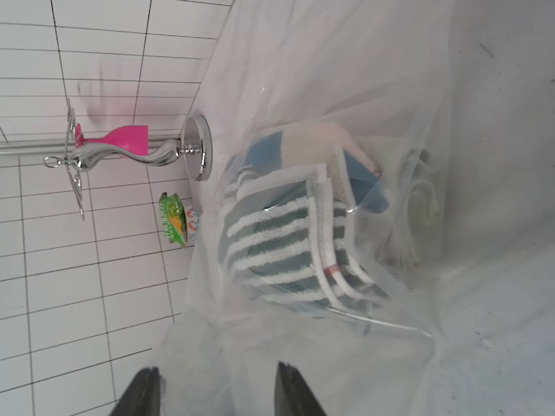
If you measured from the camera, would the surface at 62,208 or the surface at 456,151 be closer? surface at 456,151
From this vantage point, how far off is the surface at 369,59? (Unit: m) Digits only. 0.343
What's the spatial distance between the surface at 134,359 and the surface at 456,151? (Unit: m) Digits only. 0.788
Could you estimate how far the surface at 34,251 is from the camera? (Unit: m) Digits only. 0.721
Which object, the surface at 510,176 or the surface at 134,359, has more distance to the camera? surface at 134,359
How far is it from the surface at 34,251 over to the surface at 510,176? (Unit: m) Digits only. 0.899
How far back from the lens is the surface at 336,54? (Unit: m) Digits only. 0.380
